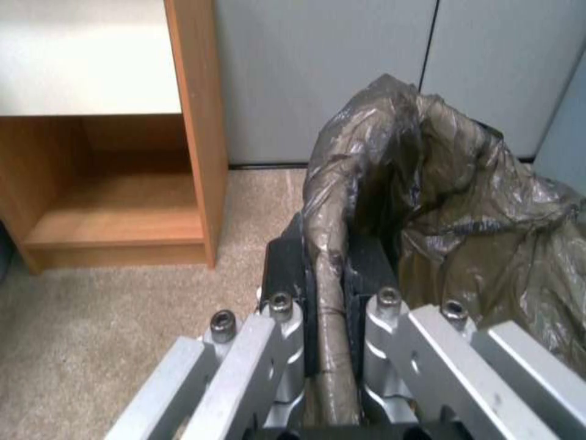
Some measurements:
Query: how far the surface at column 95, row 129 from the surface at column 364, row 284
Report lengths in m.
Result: 0.924 m
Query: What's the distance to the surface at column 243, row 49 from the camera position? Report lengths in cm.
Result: 75.2 cm, roughly.
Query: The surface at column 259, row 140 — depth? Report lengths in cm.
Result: Roughly 89.3 cm from the viewpoint.
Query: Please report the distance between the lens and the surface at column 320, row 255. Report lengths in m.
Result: The surface at column 320, row 255 sits about 0.115 m away.
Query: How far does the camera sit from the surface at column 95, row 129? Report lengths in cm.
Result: 81.3 cm.
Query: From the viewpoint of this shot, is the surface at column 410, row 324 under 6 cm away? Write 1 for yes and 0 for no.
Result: 0
